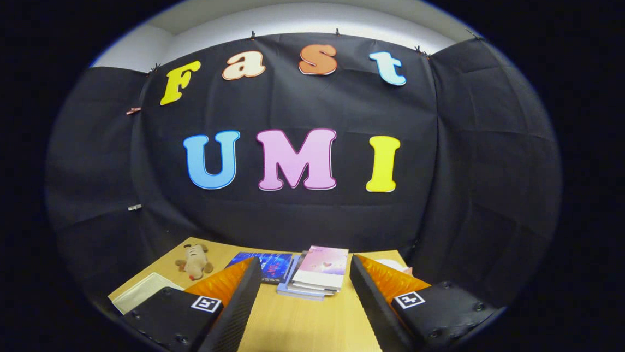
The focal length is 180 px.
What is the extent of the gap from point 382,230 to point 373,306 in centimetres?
86.5

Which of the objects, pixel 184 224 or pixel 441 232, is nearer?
pixel 441 232

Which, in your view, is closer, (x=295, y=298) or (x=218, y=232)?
(x=295, y=298)

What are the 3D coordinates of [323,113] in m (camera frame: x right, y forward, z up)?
(0.053, 0.764, 0.321)

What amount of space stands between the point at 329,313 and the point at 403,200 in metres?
0.688

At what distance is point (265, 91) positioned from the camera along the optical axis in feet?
2.474

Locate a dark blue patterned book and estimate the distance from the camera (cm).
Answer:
(266, 264), 56.0 cm

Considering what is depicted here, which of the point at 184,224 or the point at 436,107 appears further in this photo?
the point at 184,224

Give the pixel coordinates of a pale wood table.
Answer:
(302, 329)

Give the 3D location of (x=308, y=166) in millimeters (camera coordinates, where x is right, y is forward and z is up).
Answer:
(-17, 789, 46)

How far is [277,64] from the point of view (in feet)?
2.384

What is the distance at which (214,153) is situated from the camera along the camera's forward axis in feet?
2.605

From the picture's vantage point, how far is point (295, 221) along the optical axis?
0.817m

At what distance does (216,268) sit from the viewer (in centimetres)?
57.5

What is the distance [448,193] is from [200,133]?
1357 mm

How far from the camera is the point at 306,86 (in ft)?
2.452

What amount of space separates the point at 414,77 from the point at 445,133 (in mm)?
400

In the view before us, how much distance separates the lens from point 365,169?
79.5 centimetres

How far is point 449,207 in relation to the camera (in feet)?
2.397

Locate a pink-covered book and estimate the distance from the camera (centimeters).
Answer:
[322,266], 51.2 centimeters

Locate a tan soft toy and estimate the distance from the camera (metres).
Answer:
[194, 261], 0.527 metres
